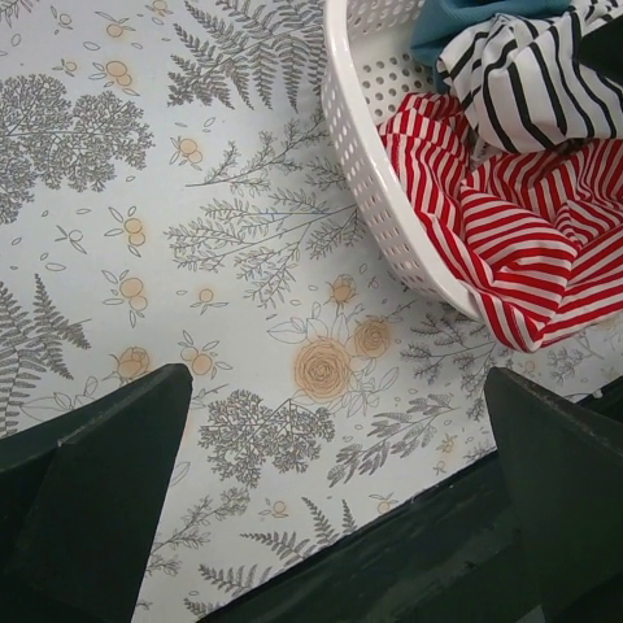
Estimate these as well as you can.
To reach the teal cloth at (427, 31), the red-and-white striped garment at (535, 230) would have to move horizontally in the image, toward the left.
Sliding the red-and-white striped garment at (535, 230) over to the teal cloth at (427, 31) would move it in the image in this vertical direction: up.
